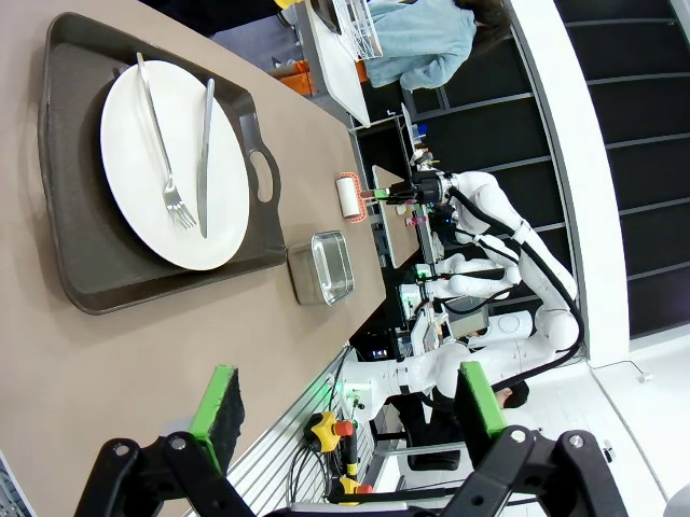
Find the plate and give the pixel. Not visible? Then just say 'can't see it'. 161,173
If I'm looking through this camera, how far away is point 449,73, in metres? 1.81
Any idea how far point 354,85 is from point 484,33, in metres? 0.83
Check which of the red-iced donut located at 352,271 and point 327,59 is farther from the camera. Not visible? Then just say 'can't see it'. can't see it
